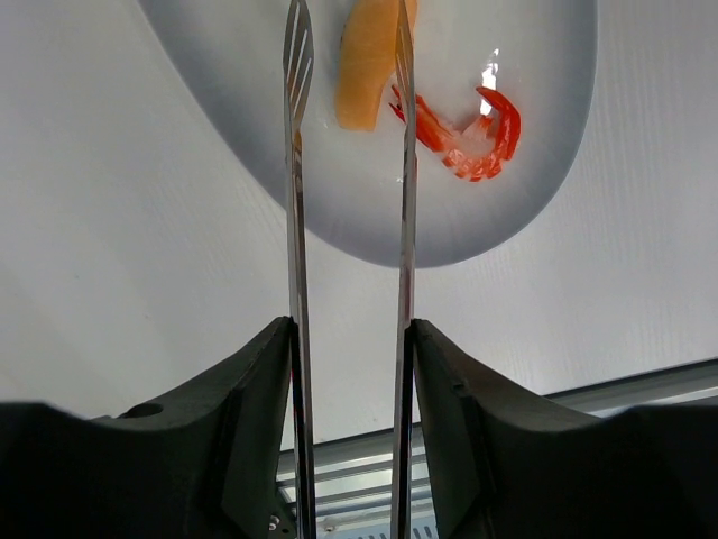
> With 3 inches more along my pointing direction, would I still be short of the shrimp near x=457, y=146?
Yes
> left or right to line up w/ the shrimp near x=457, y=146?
My answer: right.
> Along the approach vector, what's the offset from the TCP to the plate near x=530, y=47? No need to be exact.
6 inches ahead.
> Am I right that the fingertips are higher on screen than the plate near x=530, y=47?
No.
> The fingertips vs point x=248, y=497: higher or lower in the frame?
The fingertips are higher in the frame.
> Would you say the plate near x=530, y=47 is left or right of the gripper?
right
